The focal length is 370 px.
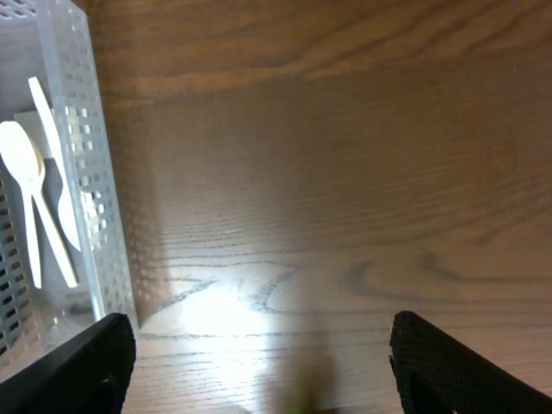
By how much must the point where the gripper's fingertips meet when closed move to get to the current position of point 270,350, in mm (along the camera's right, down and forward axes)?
(0, 116, 298)

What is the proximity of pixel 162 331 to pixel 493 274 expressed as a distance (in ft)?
1.116

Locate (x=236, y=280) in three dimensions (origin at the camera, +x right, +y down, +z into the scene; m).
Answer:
(-0.040, 0.074, 0.376)

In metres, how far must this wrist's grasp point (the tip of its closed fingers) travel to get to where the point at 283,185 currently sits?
0.269

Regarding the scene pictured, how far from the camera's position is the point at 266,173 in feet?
1.164

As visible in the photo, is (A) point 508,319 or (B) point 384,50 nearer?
(B) point 384,50

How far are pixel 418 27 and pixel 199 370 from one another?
398 millimetres

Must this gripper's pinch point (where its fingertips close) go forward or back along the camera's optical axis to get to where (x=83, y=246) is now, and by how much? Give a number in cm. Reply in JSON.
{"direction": "forward", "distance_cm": 17.8}

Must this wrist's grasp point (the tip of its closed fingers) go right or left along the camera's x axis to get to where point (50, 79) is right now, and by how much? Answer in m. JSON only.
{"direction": "left", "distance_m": 0.152}

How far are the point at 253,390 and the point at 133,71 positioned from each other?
34.6 cm

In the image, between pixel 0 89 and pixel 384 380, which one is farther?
pixel 384 380

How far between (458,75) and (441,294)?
0.210m

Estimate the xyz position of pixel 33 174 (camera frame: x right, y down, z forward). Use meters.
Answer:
(-0.224, -0.030, 0.331)

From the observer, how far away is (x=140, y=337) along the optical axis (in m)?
0.387

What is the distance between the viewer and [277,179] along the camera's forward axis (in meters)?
0.357

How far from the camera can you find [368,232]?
36.8 cm

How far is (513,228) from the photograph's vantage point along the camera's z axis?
0.369m

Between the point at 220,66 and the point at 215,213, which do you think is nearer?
the point at 220,66

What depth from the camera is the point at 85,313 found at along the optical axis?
0.375 m

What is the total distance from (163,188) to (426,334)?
31.3 centimetres

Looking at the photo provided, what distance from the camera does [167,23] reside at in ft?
1.070

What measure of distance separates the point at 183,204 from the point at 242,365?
0.183 m

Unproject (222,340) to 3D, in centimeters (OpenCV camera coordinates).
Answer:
(-5.6, 14.1, 38.9)

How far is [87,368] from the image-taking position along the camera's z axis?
0.233ft

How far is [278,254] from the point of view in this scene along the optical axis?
371 mm
